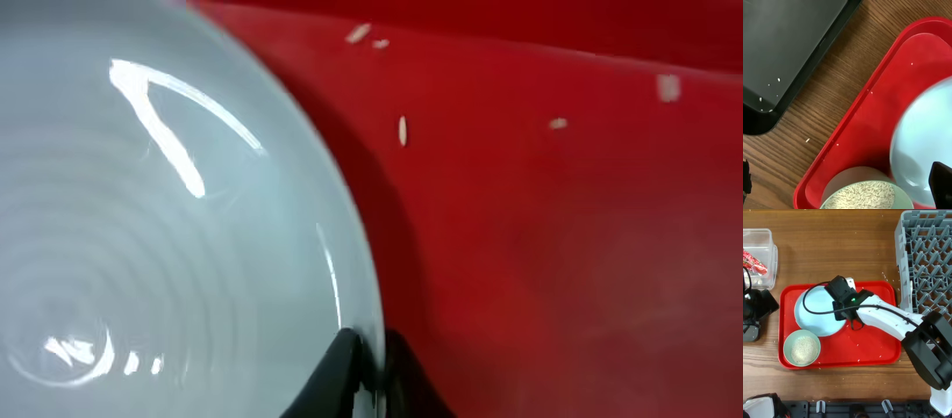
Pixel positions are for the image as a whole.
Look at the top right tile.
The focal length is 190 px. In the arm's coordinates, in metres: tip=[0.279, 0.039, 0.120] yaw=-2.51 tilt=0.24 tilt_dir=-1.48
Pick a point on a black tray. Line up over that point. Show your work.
Black tray: pixel (771, 52)
Where the gripper would land: (825, 105)
Offset right in the picture ≈ -0.057 m
Offset up in the picture ≈ 0.061 m
Picture right, in the arm's axes = (cos(yaw), sin(yaw)) = (cos(-2.51), sin(-2.51)) = (-0.807, -0.590)
Picture up, in the arm's axes = (-sin(yaw), cos(yaw)) = (0.590, -0.807)
Move = offset right × picture right + offset up × picture up = -0.057 × (-0.807, -0.590) + 0.061 × (0.590, -0.807) = (0.082, -0.016) m
Goal = tip + move = (0.279, 0.039) + (0.082, -0.016) = (0.361, 0.023) m
Distance to move = √(0.082² + (-0.016)²) = 0.084 m
Lined up already (within 0.02 m)? 0.084 ≥ 0.02, so no
